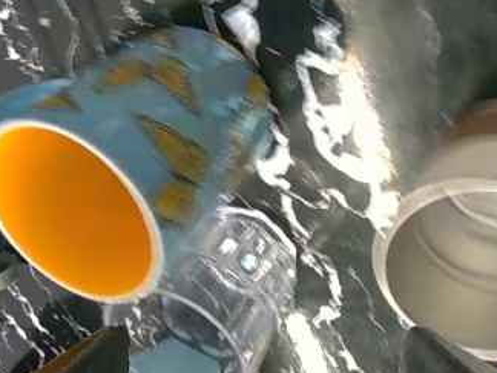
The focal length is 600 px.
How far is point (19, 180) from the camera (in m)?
0.25
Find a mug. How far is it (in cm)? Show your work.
Location: (89, 198)
Edge pixels: (7, 237), (254, 70)
Size in the image = √((254 - 7)² + (237 - 70)²) = 298 px
True size ≈ 13.5 cm
Depth = focal length × true size / size in the image = 600 × 13.5 / 298 = 27.2 cm
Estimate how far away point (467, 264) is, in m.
0.27
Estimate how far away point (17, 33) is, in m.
0.34
